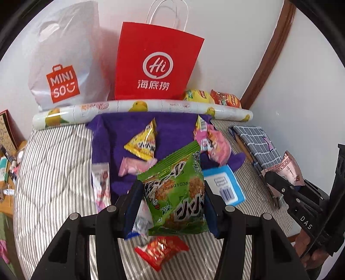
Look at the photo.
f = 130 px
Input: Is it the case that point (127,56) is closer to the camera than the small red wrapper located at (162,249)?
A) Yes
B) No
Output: B)
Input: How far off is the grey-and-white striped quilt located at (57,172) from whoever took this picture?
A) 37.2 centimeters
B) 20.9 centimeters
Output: B)
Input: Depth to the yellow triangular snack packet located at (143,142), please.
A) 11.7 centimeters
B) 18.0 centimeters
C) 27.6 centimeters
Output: C)
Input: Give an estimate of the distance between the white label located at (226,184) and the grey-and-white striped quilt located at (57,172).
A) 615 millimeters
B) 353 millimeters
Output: B)
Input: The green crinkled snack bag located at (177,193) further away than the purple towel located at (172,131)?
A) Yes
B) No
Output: B)
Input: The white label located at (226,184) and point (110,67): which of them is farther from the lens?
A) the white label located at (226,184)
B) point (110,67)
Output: B)
